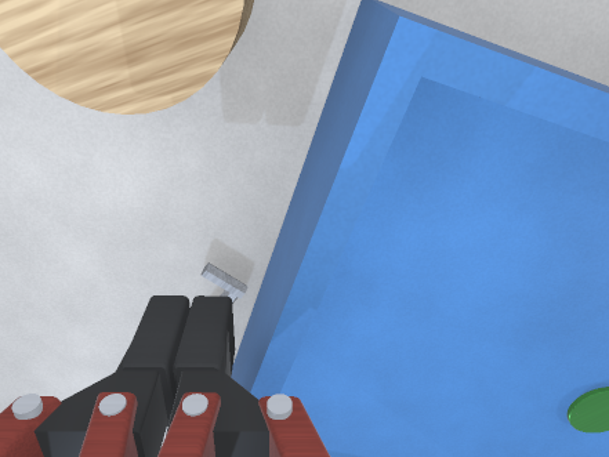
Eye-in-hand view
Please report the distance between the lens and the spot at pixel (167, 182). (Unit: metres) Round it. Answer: 0.12
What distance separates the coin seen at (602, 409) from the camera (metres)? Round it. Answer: 0.16
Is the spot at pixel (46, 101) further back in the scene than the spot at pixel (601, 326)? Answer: No
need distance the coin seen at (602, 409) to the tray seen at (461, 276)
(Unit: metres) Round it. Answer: 0.08
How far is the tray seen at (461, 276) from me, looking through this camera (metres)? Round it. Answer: 0.14
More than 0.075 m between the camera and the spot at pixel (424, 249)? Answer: Yes
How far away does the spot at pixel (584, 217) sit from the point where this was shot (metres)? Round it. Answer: 0.13
